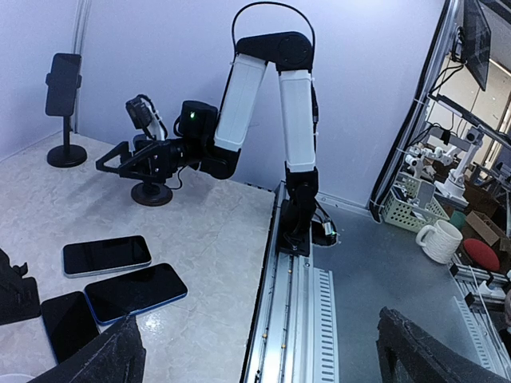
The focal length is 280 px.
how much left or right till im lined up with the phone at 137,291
17 cm left

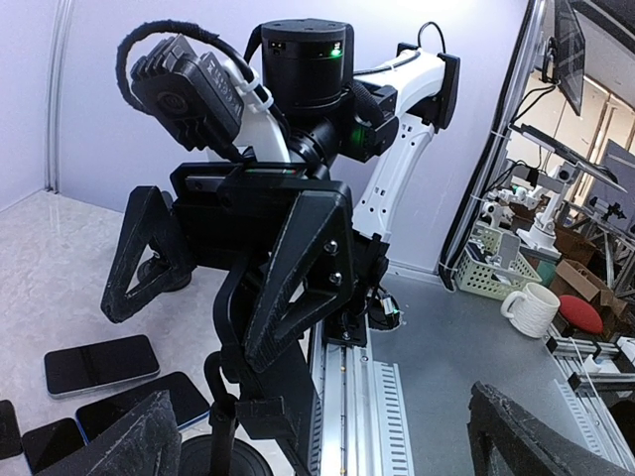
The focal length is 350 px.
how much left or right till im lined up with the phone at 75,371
29 cm left

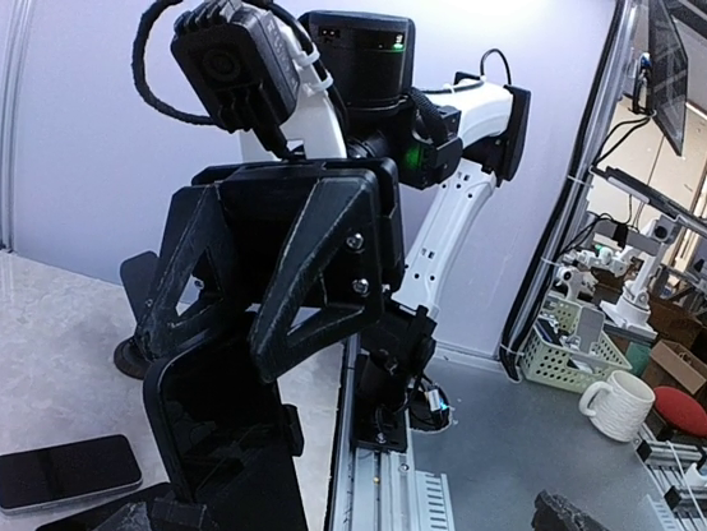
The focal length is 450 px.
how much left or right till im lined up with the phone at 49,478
27 cm left

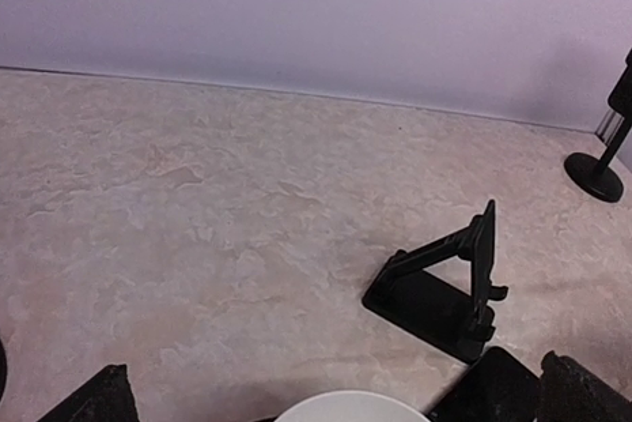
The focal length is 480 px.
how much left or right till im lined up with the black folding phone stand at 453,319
11 cm right

